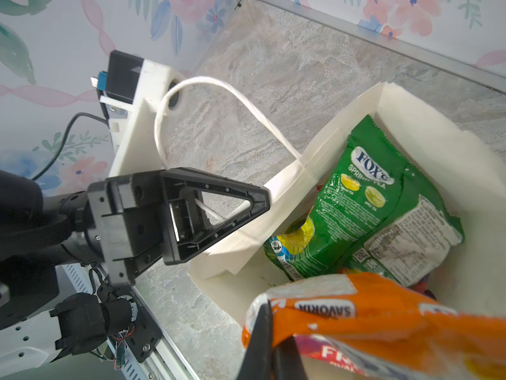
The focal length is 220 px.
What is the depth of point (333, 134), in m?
0.16
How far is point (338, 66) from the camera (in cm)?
45.5
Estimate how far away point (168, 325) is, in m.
0.45
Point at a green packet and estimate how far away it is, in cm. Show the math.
Pixel: (378, 224)
Opposite edges: (321, 189), (415, 283)
Apparent size = sqrt((415 - 321)**2 + (283 - 189)**2) = 133 px
Real size ~ 10.8 cm
Distance from the camera = focal length * real size / apparent size = 220 * 10.8 / 133 = 17.9 cm
